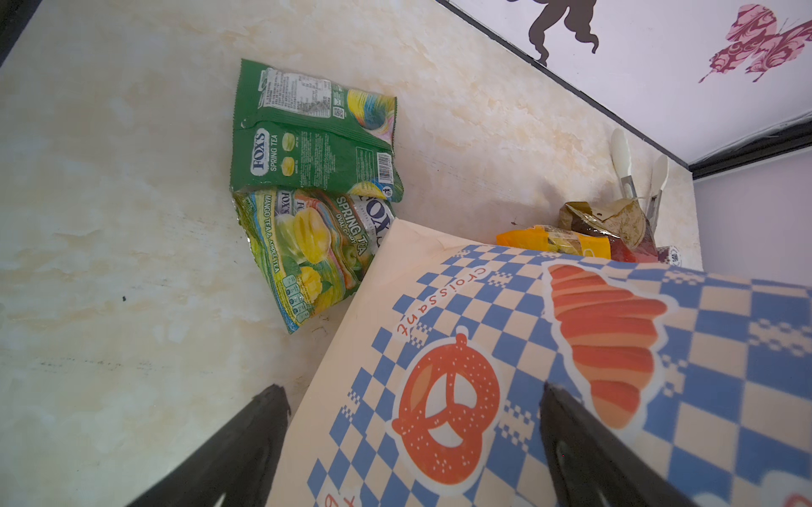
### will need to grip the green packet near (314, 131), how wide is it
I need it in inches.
4.6 in

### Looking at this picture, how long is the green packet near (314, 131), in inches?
6.4 in

